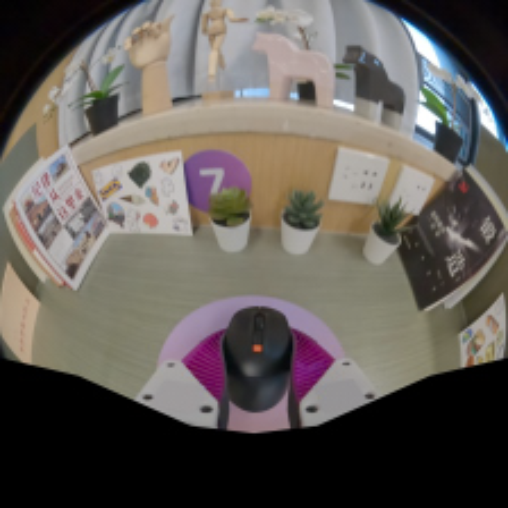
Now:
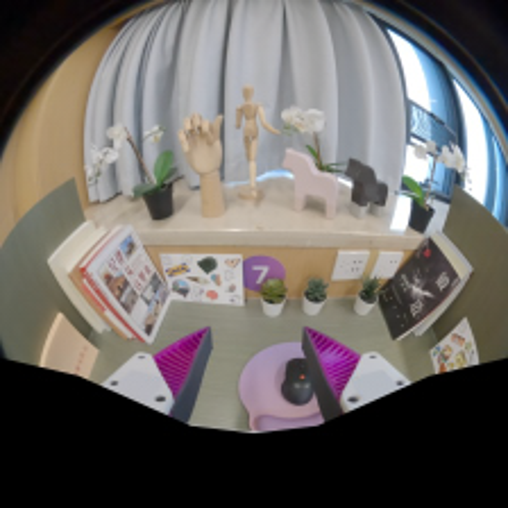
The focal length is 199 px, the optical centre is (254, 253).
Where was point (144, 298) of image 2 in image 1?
[69, 229]
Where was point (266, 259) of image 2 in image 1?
[219, 157]
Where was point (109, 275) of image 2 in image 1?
[31, 202]
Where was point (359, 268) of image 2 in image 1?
[373, 185]
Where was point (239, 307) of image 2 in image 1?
[186, 238]
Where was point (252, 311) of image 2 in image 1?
[205, 245]
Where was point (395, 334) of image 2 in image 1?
[422, 302]
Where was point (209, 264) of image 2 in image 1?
[142, 172]
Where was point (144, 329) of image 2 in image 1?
[65, 271]
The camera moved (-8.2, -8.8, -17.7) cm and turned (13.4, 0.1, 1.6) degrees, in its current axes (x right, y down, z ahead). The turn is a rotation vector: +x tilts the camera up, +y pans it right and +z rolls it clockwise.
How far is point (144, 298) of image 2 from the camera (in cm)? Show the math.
In image 1: (69, 229)
Lens distortion: too large to triangulate
Depth ≈ 42.0 cm
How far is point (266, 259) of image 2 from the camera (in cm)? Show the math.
In image 1: (219, 157)
Lens distortion: too large to triangulate
Depth ≈ 46.0 cm
